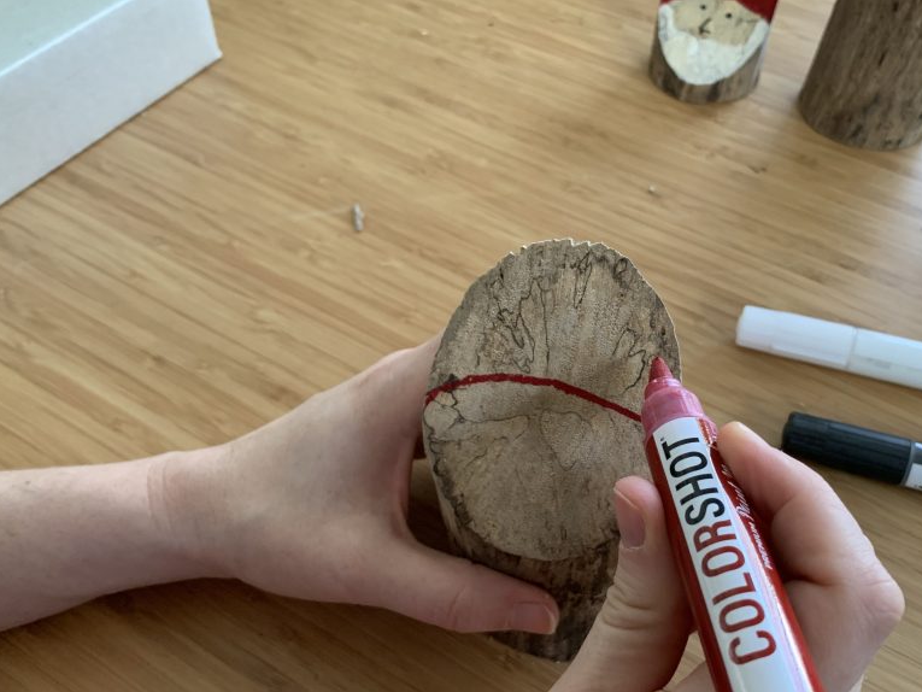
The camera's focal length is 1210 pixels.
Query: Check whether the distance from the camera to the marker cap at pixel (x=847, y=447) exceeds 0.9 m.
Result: no
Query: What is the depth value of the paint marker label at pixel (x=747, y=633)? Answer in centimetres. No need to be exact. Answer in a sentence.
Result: The paint marker label at pixel (x=747, y=633) has a depth from the camera of 24 cm.
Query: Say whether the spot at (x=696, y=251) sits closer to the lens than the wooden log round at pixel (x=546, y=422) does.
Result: no
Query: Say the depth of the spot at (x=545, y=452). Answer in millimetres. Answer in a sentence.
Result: The distance between the lens and the spot at (x=545, y=452) is 308 mm.
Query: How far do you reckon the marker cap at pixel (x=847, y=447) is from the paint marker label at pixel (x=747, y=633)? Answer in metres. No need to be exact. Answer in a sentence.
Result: The marker cap at pixel (x=847, y=447) and the paint marker label at pixel (x=747, y=633) are 0.16 m apart.
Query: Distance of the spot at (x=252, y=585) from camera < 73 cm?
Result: yes
